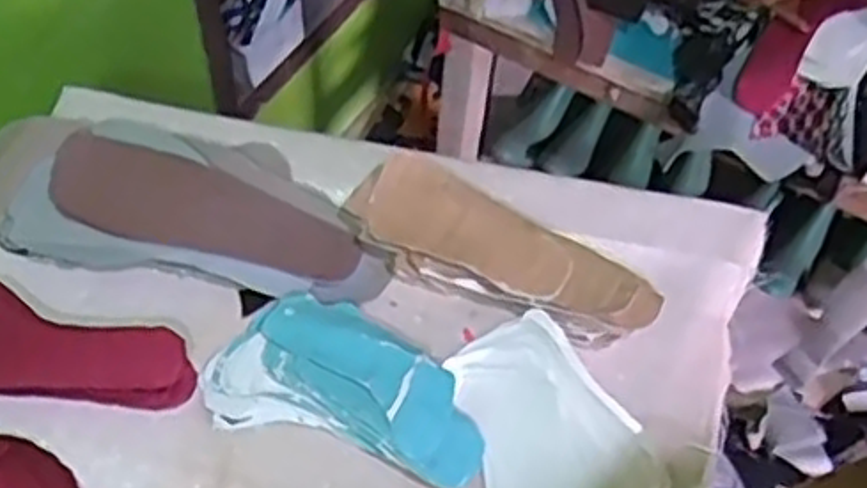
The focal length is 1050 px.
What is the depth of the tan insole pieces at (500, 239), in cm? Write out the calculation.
Edges: (367, 173), (642, 329)
Real span ≈ 24.3 cm
Span in the image = √((642 - 367)² + (329 - 173)²) = 316 px
Distance from the camera = focal length × real span / span in the image = 1050 × 24.3 / 316 = 80.7 cm
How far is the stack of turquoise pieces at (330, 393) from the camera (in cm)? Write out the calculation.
Edges: (202, 374), (483, 454)
Real span ≈ 21.9 cm
Span in the image = √((483 - 202)² + (454 - 374)²) = 292 px
Distance from the camera = focal length × real span / span in the image = 1050 × 21.9 / 292 = 78.8 cm
